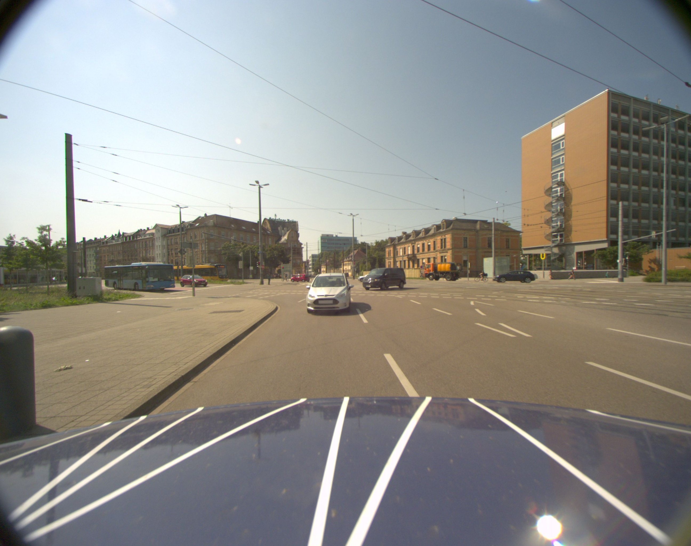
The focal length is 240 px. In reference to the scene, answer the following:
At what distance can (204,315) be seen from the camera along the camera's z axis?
10.0 meters

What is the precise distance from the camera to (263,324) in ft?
26.8

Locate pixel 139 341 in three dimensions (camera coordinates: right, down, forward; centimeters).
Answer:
(-529, 168, 620)

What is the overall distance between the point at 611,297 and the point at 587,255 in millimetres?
59823

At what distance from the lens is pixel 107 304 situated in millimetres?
14089

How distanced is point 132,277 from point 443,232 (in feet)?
185

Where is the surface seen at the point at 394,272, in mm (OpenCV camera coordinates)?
(4335, -307, 22181)

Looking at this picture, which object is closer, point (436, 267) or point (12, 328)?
point (12, 328)

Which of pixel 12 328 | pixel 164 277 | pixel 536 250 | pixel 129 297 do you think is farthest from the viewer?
pixel 536 250

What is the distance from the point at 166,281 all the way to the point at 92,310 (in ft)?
49.9

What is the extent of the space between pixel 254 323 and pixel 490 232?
61.6 meters

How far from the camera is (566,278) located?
39.7m

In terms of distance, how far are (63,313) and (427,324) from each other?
15316mm

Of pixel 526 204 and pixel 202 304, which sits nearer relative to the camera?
pixel 202 304

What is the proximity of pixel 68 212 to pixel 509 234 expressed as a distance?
235 ft

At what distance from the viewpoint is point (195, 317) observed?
31.8 ft

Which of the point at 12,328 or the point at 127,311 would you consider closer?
the point at 12,328

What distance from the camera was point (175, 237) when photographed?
77532 mm

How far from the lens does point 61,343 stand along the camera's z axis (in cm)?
643

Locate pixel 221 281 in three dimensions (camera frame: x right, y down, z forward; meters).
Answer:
(-20.23, 0.93, 39.04)

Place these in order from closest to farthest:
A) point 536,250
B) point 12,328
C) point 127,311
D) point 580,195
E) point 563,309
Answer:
point 12,328 < point 563,309 < point 127,311 < point 580,195 < point 536,250

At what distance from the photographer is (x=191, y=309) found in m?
12.1

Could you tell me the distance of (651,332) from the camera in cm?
634
